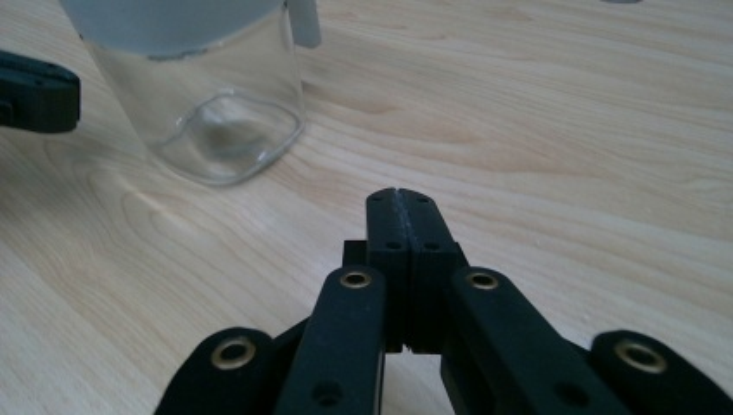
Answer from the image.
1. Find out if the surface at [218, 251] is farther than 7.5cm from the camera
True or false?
True
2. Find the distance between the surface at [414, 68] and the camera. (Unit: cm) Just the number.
25.8
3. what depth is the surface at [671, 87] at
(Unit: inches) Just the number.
9.3
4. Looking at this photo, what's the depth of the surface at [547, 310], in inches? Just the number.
5.7
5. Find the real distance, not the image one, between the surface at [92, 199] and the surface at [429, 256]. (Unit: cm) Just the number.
18.7
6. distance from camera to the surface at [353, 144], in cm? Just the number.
20.9
